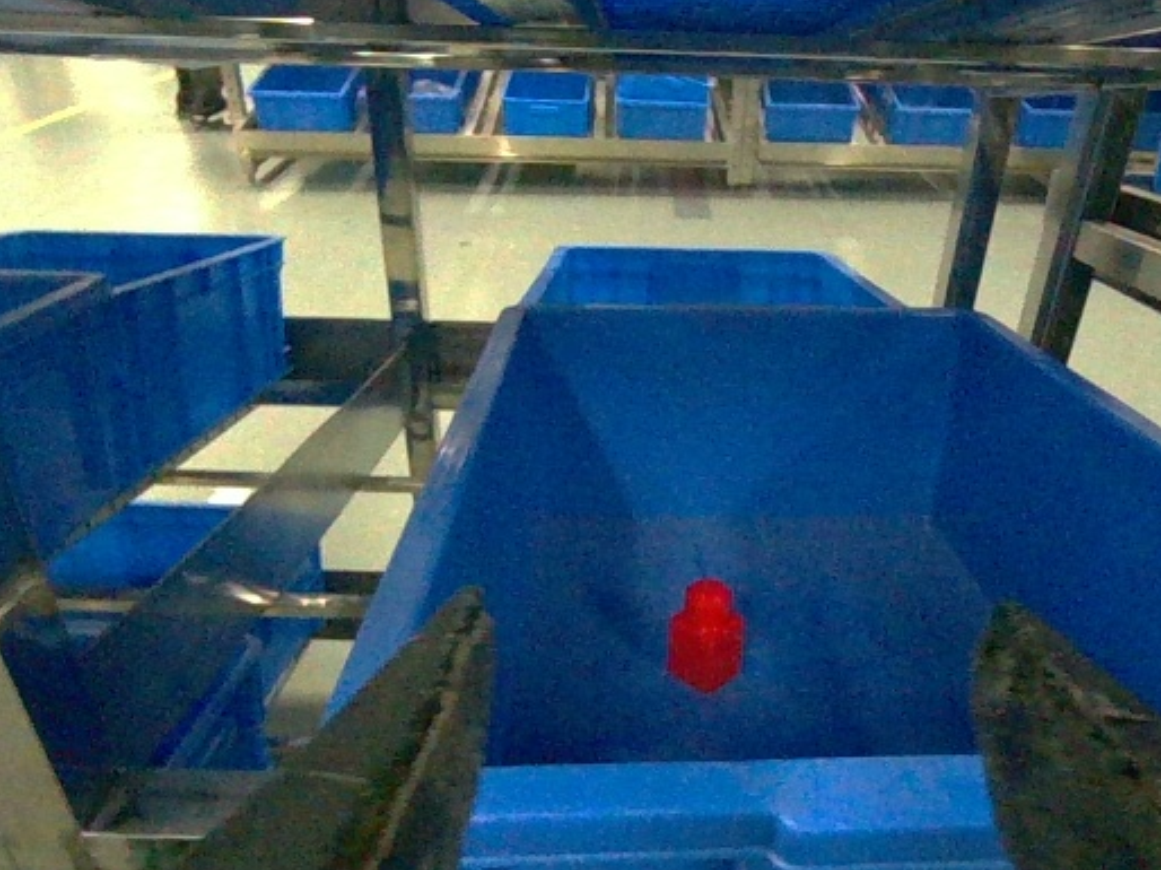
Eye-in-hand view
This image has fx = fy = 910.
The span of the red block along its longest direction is 65 mm.
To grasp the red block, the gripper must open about 42 mm.
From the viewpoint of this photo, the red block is 498 mm away.
